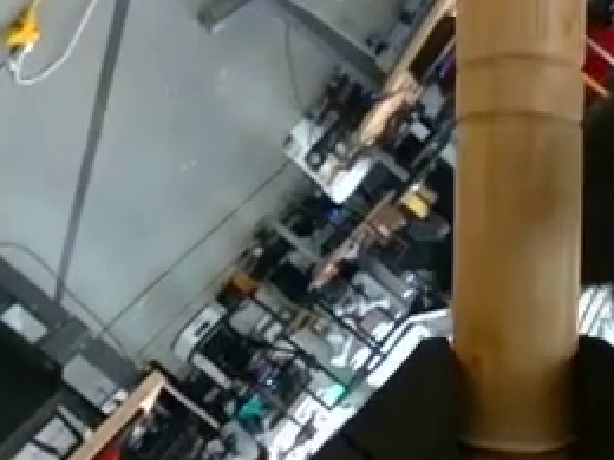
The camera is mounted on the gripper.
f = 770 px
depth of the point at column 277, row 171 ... 18 ft.
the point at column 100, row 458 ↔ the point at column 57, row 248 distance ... 4 ft.
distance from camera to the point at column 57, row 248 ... 11 ft.
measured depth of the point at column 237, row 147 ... 15 ft.
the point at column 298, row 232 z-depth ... 20 ft.
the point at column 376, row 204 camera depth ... 19 ft.
